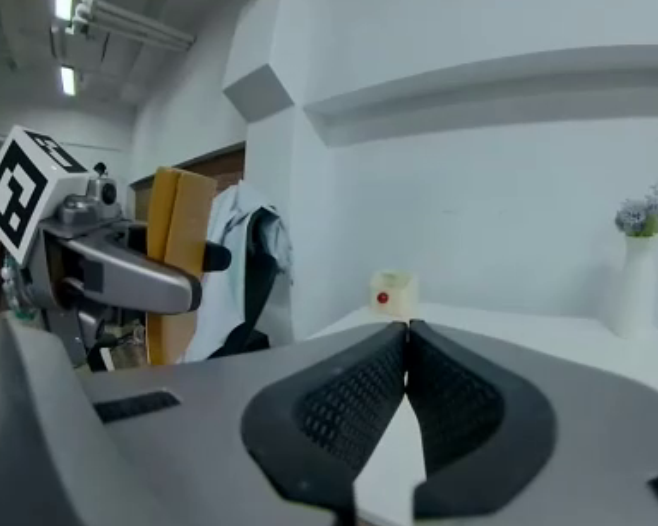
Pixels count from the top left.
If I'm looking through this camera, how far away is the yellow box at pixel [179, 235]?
0.203 metres

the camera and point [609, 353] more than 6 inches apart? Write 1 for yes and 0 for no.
1

